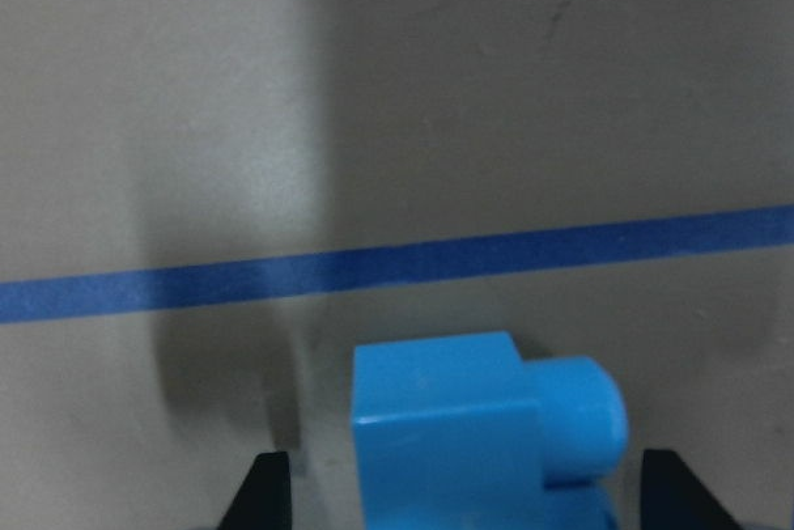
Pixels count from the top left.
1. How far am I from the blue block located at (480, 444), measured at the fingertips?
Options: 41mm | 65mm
41mm
